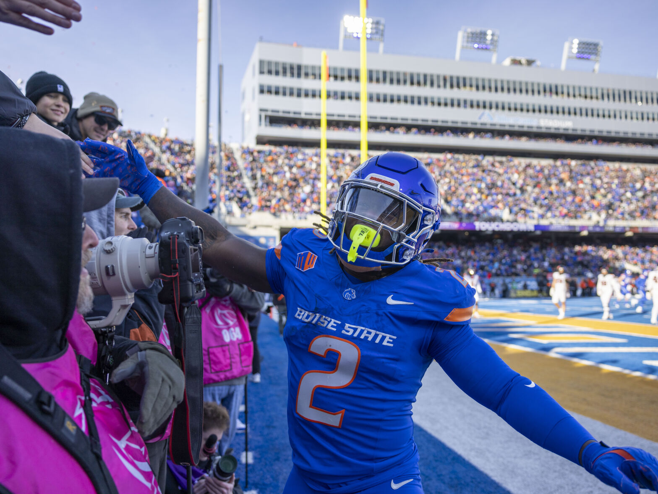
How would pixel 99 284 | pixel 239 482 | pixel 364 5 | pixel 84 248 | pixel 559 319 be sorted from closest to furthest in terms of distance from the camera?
pixel 84 248
pixel 99 284
pixel 239 482
pixel 364 5
pixel 559 319

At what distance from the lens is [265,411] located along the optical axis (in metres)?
4.90

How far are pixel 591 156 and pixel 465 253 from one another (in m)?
25.6

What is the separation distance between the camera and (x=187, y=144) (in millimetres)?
29499

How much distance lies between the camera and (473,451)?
3926 millimetres

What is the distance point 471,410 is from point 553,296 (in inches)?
432

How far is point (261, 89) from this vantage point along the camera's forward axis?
40852 mm

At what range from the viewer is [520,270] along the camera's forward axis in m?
28.8

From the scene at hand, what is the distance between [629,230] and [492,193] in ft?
33.9

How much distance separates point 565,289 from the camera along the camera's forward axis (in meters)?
14.1

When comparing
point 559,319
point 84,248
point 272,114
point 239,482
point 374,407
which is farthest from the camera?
point 272,114

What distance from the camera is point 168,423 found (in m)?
1.23

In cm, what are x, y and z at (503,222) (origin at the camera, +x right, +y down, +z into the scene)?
(1267, -178, 3017)

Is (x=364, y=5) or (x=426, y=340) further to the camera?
(x=364, y=5)

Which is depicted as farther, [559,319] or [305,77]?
[305,77]

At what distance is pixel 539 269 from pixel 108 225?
29969 mm

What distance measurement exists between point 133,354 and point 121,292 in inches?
9.6

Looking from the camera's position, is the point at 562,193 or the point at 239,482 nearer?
the point at 239,482

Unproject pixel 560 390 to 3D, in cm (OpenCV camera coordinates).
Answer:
(328, 204, 592)

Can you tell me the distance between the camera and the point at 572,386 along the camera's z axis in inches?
241

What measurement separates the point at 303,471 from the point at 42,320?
3.74 ft

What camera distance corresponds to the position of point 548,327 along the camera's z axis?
38.9 feet

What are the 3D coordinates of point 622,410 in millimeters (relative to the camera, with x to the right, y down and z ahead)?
(3571, 1990, 5069)
